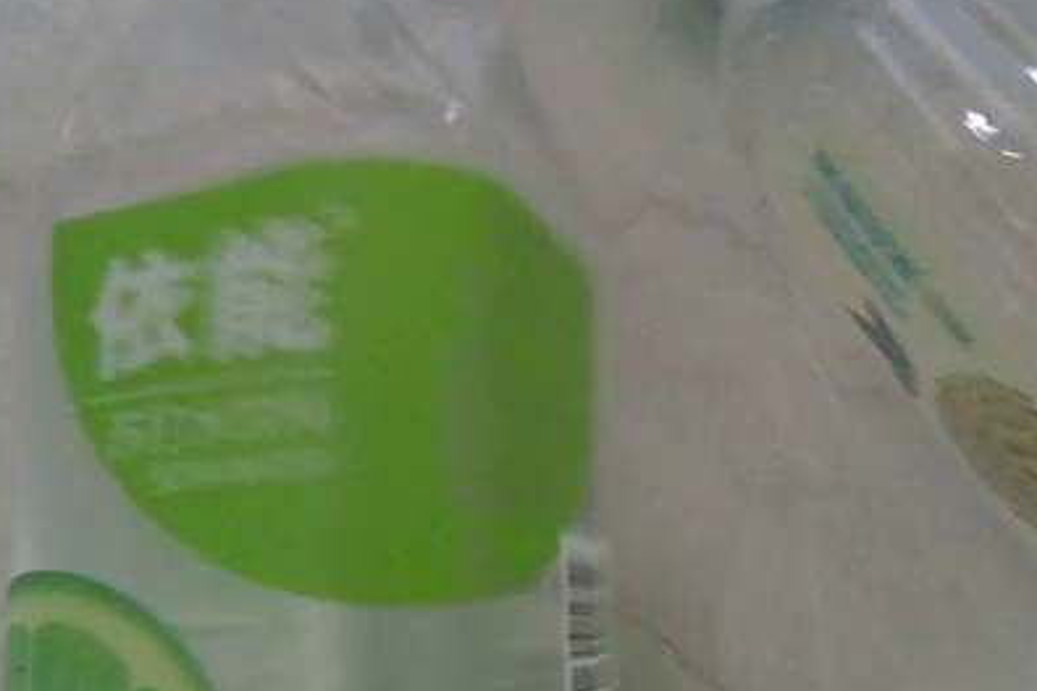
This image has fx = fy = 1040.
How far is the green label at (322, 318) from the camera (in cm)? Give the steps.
True size ≈ 3.9 cm
Edges: (322, 161), (322, 597)
Size in the image = 597 − 161 = 436 px
Distance = focal length × true size / size in the image = 1040 × 3.9 / 436 = 9.3 cm
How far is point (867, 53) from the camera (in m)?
0.109
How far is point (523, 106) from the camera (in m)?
0.159
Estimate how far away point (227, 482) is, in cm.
9.0
